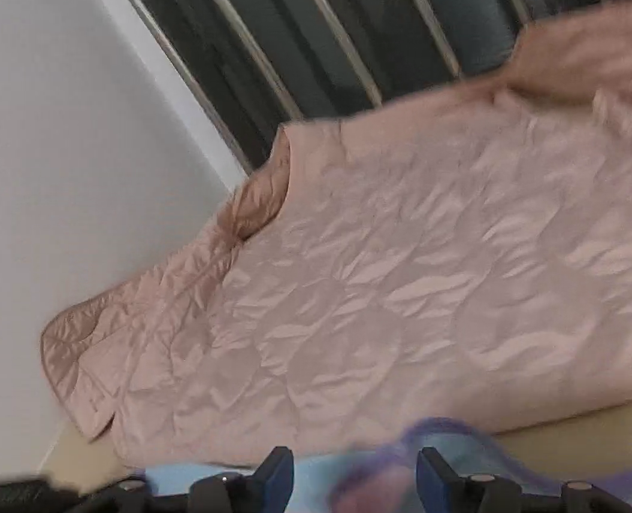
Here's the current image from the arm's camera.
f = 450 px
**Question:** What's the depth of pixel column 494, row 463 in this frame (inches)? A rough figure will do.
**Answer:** Somewhere near 6 in.

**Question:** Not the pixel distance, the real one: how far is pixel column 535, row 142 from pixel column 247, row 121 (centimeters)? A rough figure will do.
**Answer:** 55 cm or so.

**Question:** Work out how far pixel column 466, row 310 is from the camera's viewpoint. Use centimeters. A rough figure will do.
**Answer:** Estimated at 26 cm.

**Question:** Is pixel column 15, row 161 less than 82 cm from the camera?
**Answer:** yes

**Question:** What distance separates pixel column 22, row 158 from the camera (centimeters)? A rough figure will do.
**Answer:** It's roughly 55 cm from the lens.

